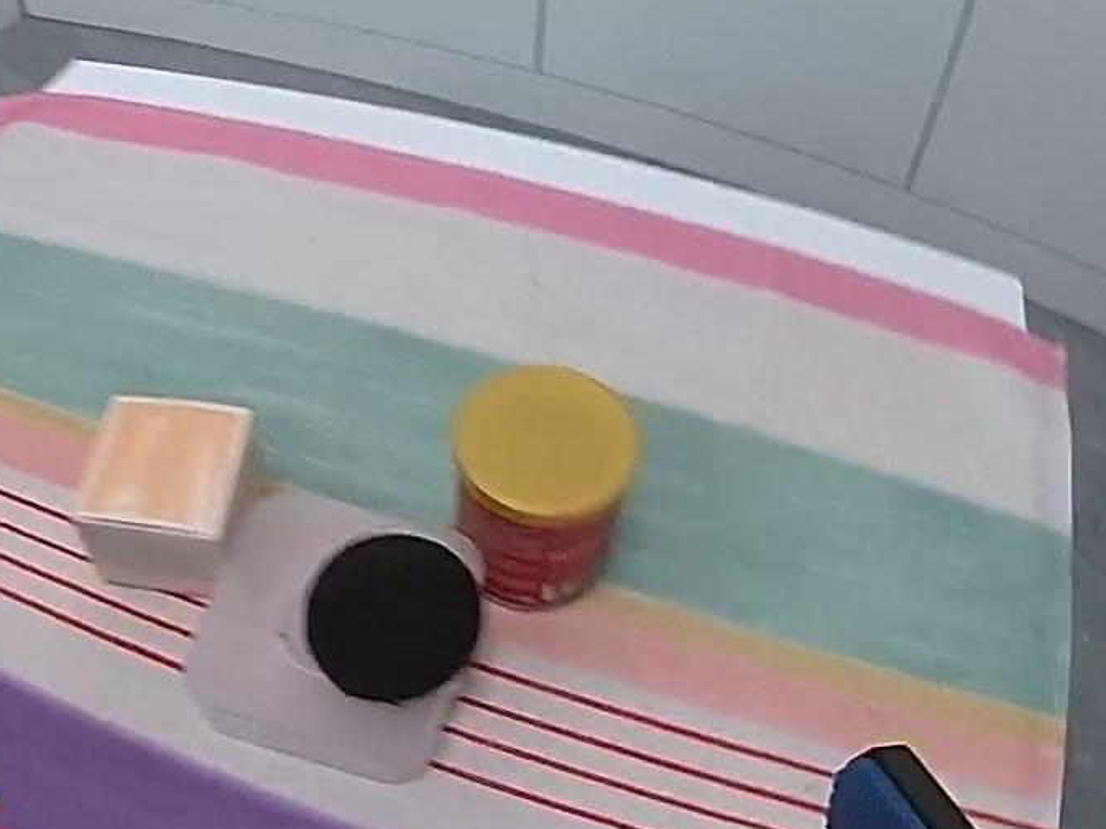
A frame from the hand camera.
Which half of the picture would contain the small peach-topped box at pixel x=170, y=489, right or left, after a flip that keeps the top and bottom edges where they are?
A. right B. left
A
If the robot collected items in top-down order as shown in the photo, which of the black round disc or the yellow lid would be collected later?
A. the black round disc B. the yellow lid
A
